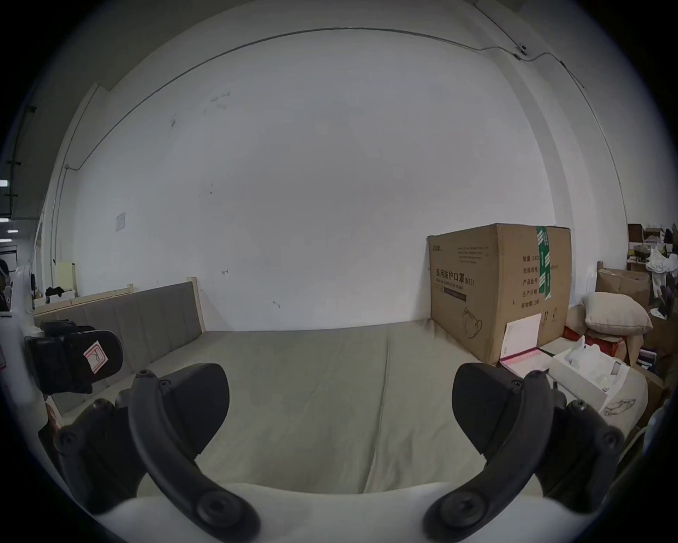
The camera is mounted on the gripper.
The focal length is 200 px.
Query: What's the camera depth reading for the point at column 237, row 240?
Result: 113.2 centimeters
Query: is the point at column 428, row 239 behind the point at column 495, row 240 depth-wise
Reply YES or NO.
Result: YES
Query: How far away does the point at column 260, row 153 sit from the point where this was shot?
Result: 108.3 centimeters
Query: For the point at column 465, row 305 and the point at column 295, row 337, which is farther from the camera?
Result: the point at column 295, row 337
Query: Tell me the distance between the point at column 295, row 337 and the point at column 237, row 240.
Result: 68.4 centimeters
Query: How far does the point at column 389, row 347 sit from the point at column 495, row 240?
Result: 59.9 centimeters
